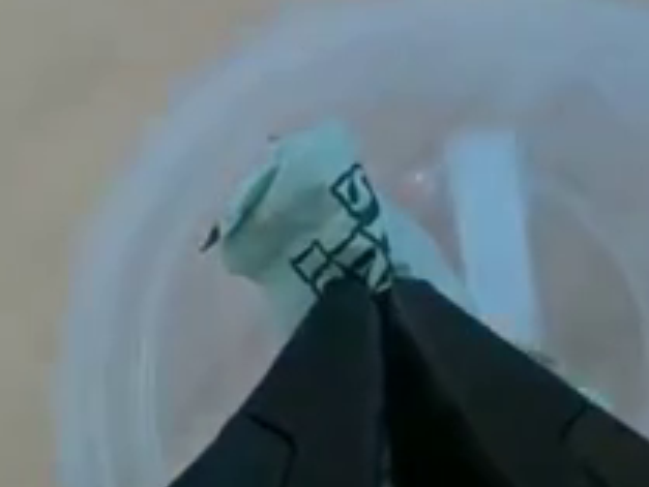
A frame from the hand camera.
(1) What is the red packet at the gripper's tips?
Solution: The packet at the gripper's tips isn't red; it is pale green with dark markings.
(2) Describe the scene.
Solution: A dark two-fingered gripper holds a crumpled, pale green packet with dark printing over a round, translucent container. A pale, flat strip is visible to the right of the packet. The container sits on a tan surface, and the image is rather blurry.
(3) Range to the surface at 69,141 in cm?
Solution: approximately 18.7 centimeters
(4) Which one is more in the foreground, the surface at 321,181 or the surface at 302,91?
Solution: the surface at 321,181
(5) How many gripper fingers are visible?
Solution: Two gripper fingers are visible.
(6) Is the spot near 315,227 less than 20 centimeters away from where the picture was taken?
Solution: yes
